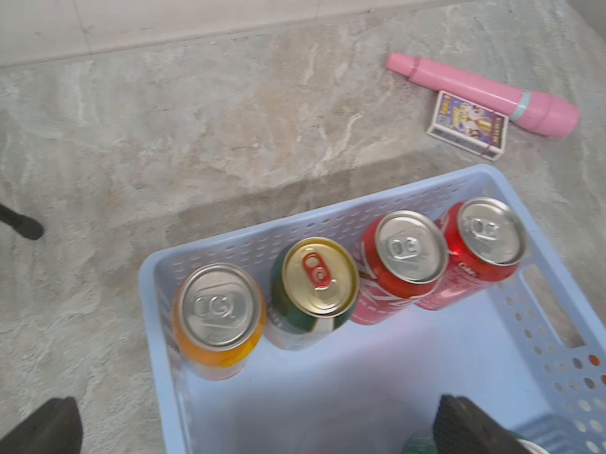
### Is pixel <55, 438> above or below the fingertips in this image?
Pixel <55, 438> appears below the fingertips in the image.

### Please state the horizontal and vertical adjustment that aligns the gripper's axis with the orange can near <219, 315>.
You'd move 1.0 inches to the left and 3.4 inches down.

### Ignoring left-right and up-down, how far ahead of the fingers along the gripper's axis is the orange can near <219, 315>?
Still 4.8 inches.

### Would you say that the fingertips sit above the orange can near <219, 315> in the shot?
No.

